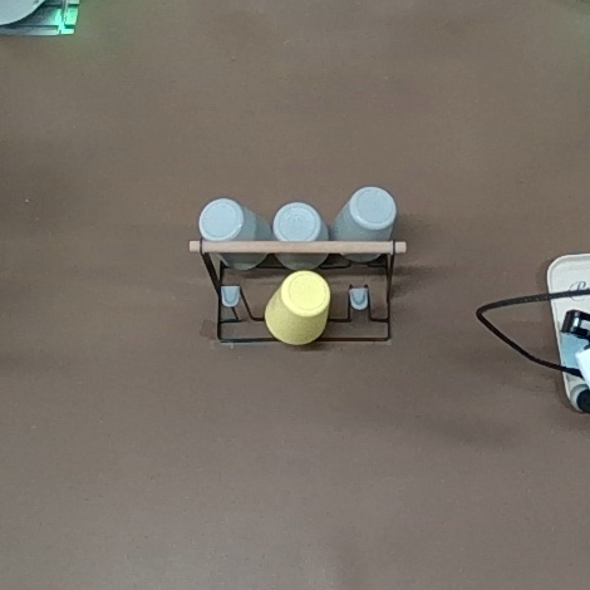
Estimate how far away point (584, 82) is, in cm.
123.7
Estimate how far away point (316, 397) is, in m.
1.083
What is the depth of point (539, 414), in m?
1.074
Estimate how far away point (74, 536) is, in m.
1.024
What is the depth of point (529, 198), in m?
1.178
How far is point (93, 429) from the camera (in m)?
1.067
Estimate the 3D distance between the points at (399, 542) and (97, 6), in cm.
92.7
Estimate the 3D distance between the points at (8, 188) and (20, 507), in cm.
45.7
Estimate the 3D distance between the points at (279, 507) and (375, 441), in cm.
15.0
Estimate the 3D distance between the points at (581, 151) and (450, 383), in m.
0.405
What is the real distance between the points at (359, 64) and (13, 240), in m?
0.567
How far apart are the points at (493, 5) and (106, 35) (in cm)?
60.5
